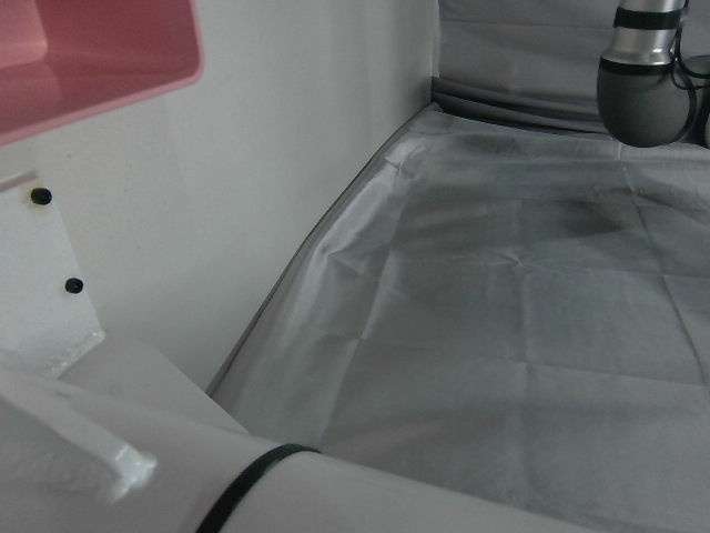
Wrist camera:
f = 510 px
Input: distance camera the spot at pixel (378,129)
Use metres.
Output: 0.883 metres from the camera.
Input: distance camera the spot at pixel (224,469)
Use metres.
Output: 0.186 metres from the camera.
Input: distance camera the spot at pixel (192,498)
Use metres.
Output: 0.177 metres from the camera.
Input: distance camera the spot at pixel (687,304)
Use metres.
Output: 0.604 metres from the camera.
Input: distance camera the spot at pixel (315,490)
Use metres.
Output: 0.183 metres from the camera.
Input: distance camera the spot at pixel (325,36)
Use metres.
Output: 0.644 metres from the camera.
